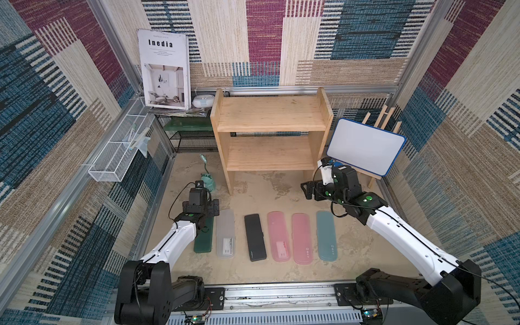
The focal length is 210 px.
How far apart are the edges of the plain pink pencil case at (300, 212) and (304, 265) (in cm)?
23.0
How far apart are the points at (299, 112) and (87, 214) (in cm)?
79.4
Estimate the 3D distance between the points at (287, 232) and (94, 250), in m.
0.715
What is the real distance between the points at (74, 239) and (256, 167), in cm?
64.0
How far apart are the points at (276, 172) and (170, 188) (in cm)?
56.9
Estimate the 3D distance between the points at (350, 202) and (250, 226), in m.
0.479
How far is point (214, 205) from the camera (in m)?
0.838
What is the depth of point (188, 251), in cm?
84.4
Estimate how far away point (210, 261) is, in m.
0.849
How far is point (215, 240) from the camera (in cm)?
88.1
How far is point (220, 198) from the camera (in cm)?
102.4
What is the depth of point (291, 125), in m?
0.709
